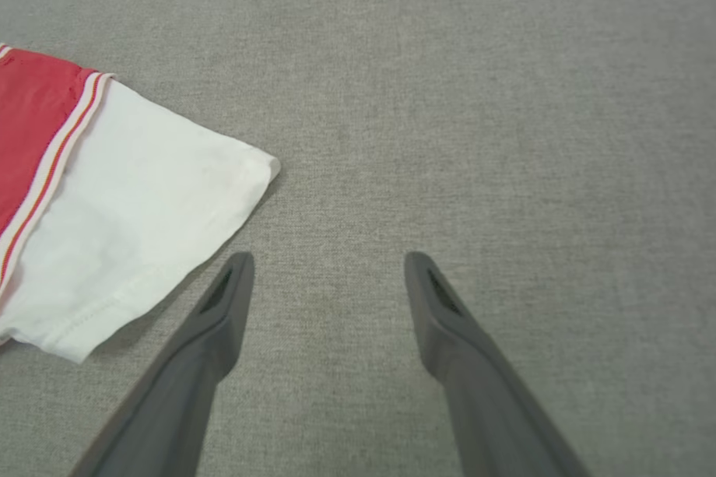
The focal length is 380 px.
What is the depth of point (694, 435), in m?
0.124
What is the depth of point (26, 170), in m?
0.201
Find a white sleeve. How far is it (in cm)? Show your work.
Position in the image: (165, 182)
Edges: (74, 360), (194, 124)
Size in the image = sqrt((194 - 74)^2 + (360 - 124)^2) = 265 px
Physical size ≈ 12.2 cm
Distance from the camera = focal length * physical size / size in the image = 380 * 12.2 / 265 = 17.5 cm
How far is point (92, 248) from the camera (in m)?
0.175
